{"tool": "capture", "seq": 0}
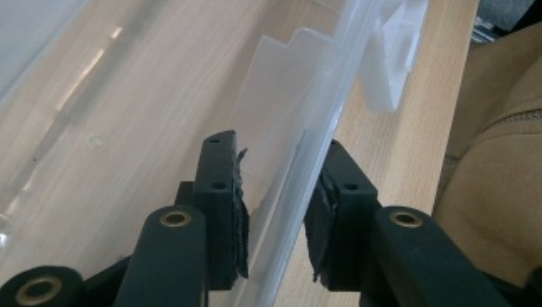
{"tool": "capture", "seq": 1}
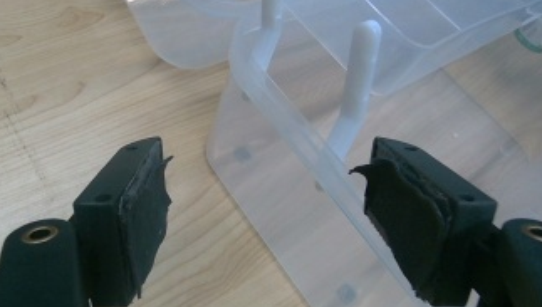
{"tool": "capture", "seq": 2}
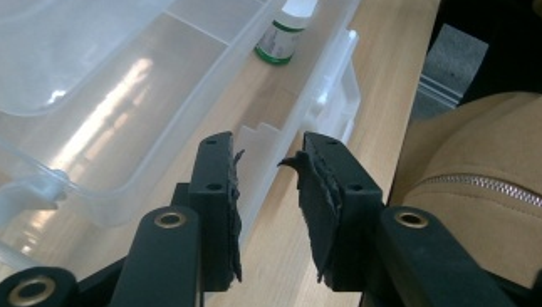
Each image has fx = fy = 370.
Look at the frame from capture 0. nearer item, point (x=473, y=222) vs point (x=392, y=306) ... Point (x=392, y=306).
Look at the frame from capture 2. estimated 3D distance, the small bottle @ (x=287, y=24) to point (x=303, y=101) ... 12 centimetres.
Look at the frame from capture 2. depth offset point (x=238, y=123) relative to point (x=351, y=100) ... 4 centimetres.
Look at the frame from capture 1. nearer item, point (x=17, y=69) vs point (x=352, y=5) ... Point (x=352, y=5).
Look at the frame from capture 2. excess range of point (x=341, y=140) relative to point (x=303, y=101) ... 4 centimetres.
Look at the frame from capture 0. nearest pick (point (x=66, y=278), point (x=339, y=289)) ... Point (x=66, y=278).
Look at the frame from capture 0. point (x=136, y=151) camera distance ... 17 centimetres.
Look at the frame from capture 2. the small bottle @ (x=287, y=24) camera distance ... 29 centimetres.
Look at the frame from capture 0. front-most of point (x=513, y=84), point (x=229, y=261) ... Point (x=229, y=261).
